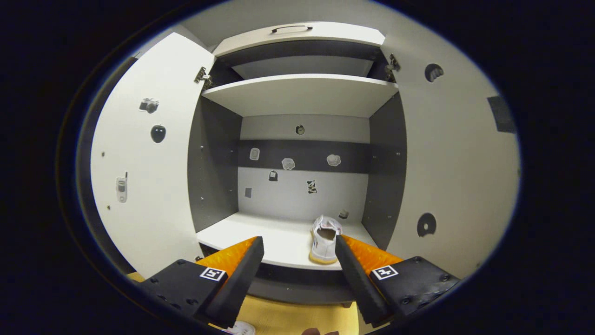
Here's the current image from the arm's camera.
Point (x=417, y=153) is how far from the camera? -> 7.7 inches
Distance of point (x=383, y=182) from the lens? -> 14.0 inches
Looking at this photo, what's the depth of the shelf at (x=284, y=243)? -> 14.0 inches
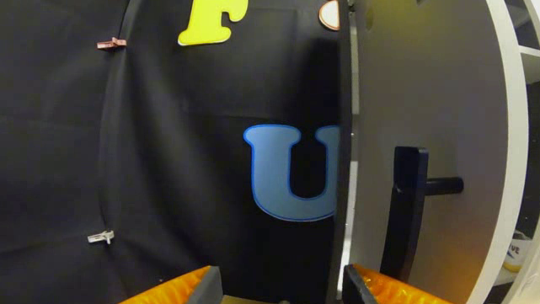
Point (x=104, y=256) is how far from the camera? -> 28.0 inches
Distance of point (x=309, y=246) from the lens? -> 30.5 inches
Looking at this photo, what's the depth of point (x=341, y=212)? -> 13.4 inches
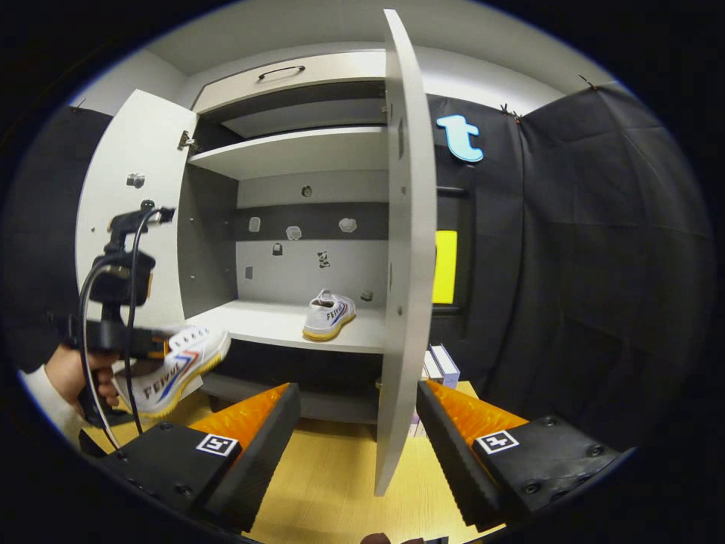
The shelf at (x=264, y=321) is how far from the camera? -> 20.7 inches
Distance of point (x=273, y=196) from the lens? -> 26.7 inches
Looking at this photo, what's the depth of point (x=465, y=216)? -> 34.8 inches
